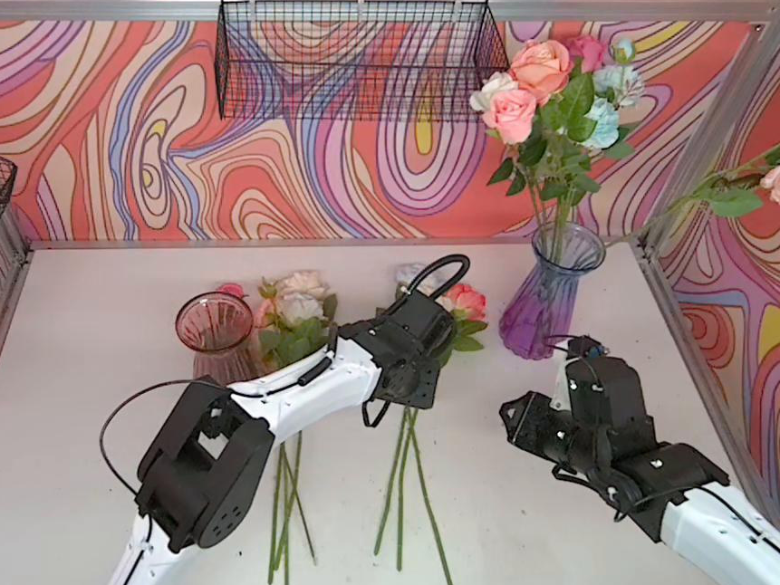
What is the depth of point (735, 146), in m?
1.059
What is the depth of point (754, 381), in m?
1.015
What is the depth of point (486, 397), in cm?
101.9
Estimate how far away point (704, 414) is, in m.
1.021
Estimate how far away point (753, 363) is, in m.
1.010
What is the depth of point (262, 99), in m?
1.061
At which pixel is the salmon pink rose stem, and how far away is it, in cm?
(541, 68), 77.9 cm
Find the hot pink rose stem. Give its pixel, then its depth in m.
(590, 53), 0.881 m
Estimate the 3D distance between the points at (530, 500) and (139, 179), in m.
0.821
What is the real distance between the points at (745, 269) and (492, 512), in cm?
55.8
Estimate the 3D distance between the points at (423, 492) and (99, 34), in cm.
80.4
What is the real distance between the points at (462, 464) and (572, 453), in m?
0.278
